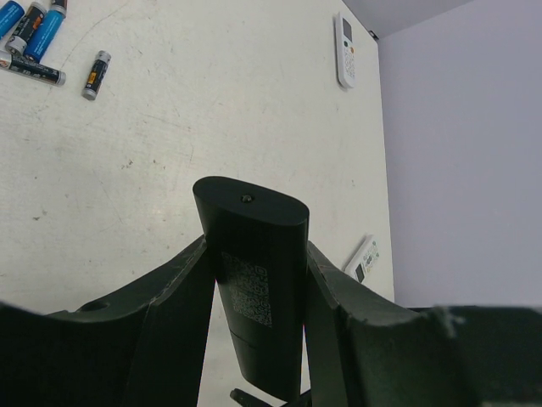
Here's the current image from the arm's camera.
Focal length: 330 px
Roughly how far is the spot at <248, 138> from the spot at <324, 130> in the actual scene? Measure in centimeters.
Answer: About 19.9 centimeters.
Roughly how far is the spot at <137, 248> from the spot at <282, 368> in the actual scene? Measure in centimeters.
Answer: About 17.4 centimeters.
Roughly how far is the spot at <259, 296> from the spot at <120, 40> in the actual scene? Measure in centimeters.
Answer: About 27.4 centimeters.
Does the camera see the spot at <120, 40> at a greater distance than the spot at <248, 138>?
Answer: No.
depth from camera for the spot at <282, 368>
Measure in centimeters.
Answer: About 16.7 centimeters.
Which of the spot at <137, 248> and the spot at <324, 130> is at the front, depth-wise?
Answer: The spot at <137, 248>.
